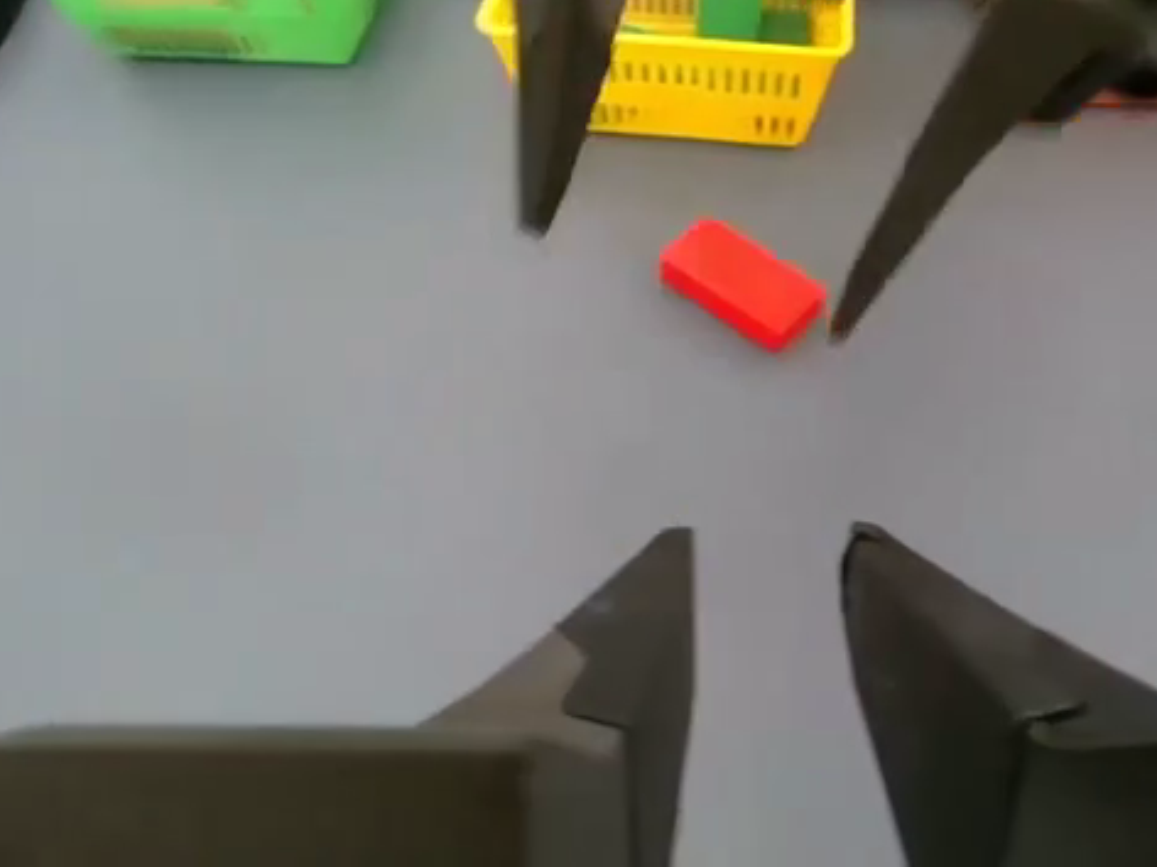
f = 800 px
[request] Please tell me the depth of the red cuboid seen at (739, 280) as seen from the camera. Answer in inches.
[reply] 12.0 in
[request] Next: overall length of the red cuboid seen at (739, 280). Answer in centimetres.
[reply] 6.4 cm
